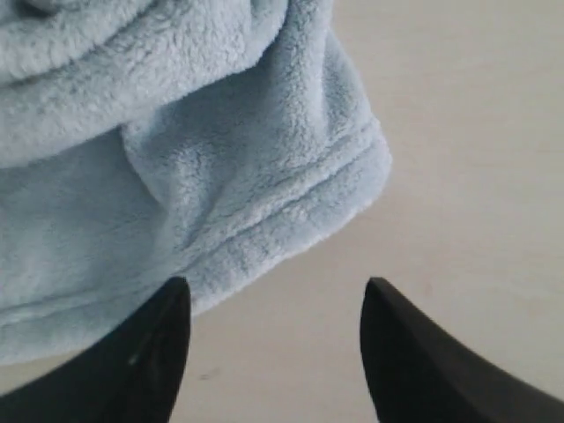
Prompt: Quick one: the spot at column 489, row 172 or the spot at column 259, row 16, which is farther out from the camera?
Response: spot at column 489, row 172

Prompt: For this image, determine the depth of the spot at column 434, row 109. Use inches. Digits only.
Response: 7.2

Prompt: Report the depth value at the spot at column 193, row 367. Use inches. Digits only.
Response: 7.4

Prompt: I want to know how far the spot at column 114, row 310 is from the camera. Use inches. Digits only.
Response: 6.8

